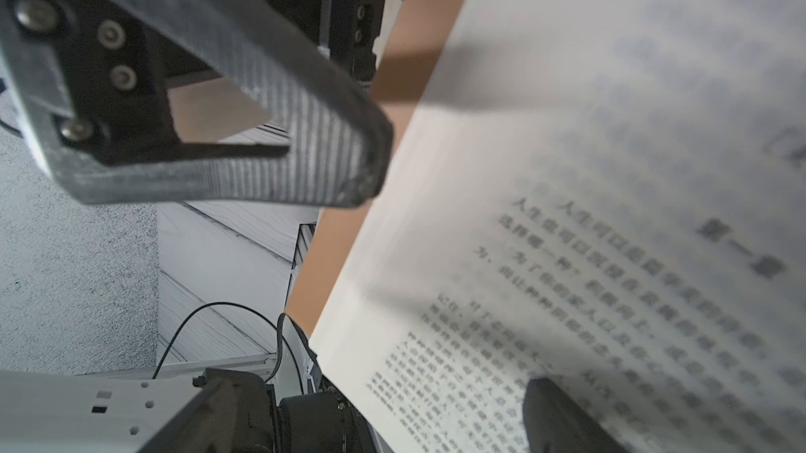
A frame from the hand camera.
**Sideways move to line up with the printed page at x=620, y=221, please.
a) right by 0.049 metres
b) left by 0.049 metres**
a

